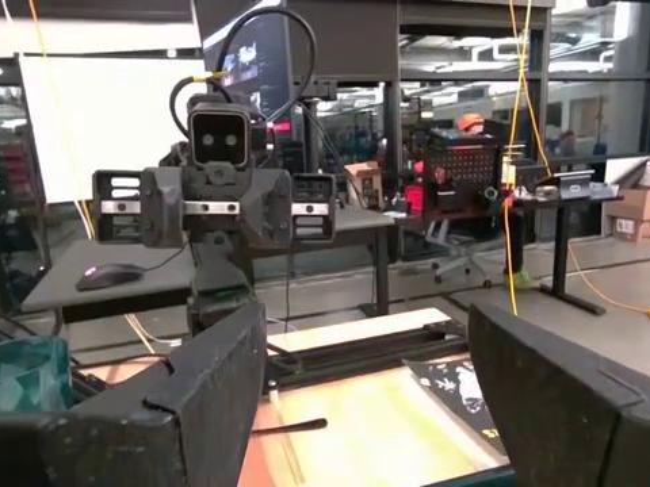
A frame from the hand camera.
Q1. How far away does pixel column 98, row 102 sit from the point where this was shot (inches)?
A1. 104.9

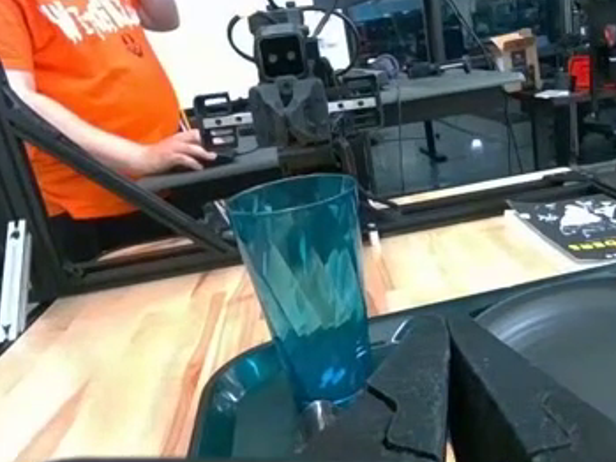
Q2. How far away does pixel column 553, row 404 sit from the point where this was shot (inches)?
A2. 2.6

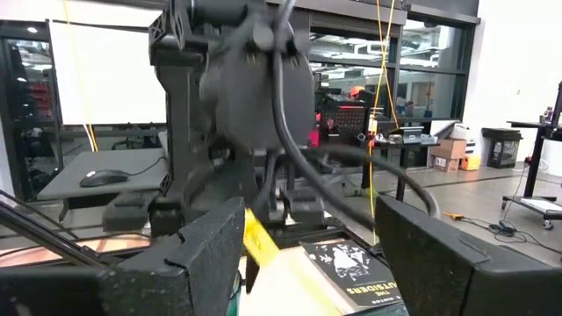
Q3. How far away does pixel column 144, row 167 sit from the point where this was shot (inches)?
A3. 39.2

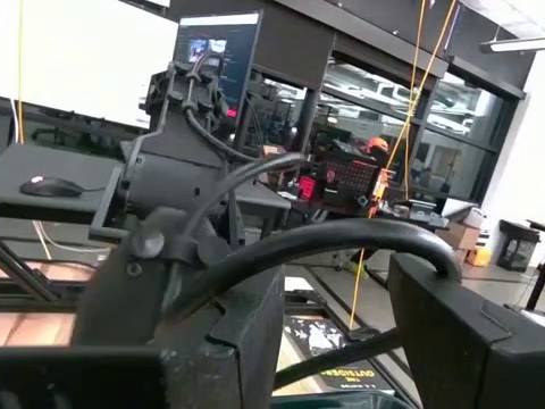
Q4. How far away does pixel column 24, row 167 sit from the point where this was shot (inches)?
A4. 42.6

